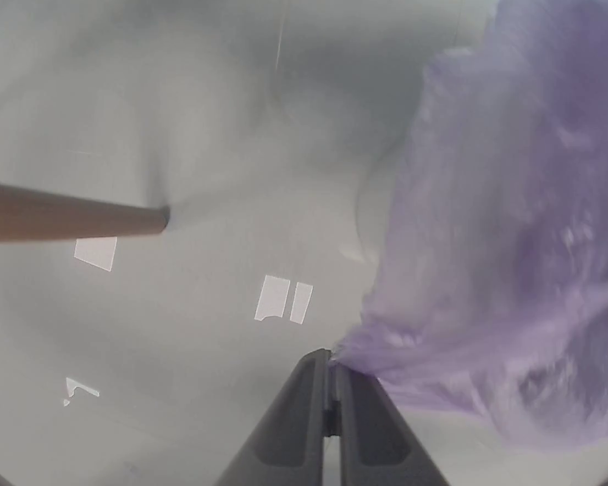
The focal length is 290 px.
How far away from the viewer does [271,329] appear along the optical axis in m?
0.320

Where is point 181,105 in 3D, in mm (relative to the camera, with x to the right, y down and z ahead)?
(-138, -147, 280)

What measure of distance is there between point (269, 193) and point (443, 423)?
41.2cm

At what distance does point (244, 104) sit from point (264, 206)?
0.115m

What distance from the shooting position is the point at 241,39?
27.4 cm

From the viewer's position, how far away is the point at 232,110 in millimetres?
286

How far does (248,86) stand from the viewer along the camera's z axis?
283 millimetres

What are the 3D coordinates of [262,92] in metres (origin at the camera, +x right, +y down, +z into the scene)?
(-0.048, -0.163, 0.285)

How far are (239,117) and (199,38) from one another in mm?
113

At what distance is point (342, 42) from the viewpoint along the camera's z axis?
11.08 inches

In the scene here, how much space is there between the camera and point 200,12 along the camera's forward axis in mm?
264

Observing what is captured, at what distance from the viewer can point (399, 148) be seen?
0.306m

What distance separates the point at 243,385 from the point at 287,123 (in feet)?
1.005

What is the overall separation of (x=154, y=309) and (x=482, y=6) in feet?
1.972

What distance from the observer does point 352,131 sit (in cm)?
29.9

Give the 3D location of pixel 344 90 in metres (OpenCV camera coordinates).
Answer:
(0.045, -0.171, 0.291)

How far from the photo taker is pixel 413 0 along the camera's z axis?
0.908 ft

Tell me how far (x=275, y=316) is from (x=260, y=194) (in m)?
0.135
